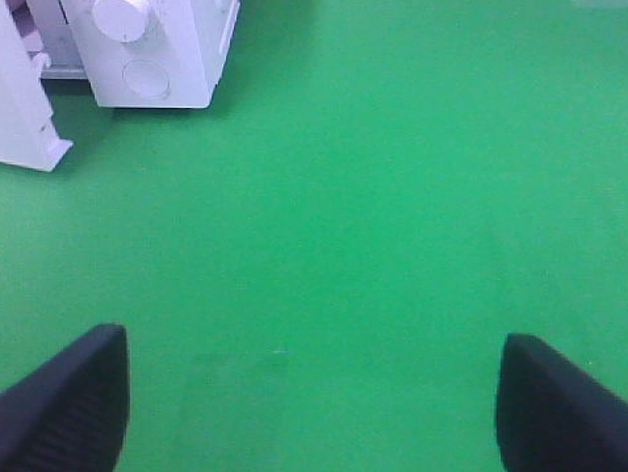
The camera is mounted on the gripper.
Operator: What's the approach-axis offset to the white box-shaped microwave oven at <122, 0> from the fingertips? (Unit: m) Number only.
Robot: 0.356
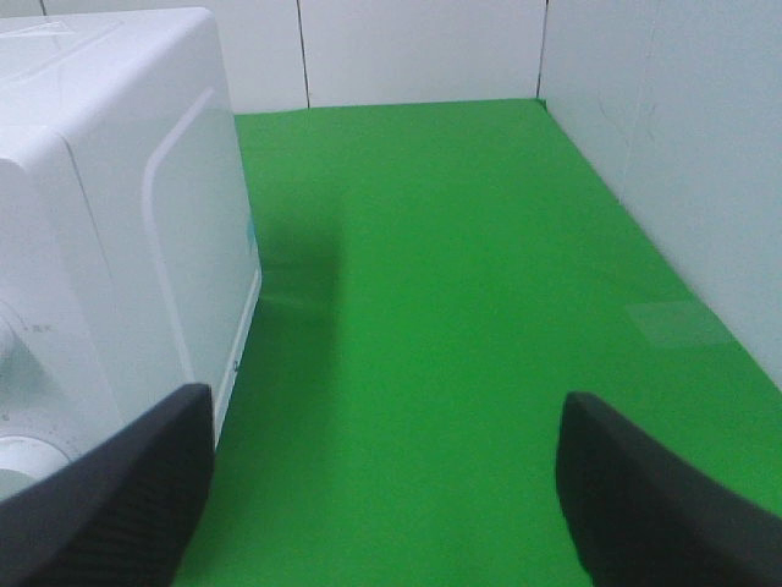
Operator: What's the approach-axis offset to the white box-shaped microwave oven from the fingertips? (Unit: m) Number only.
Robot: 0.157
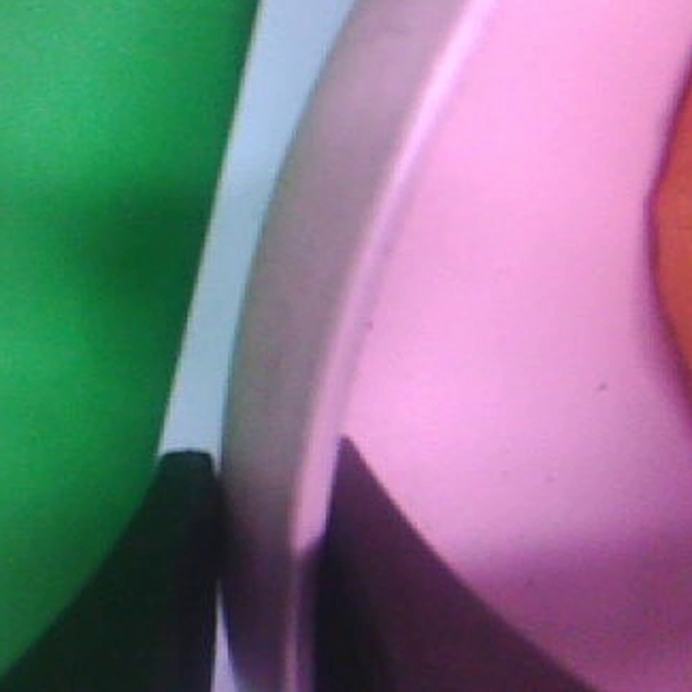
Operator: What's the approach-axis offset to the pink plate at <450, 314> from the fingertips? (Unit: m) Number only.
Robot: 0.021
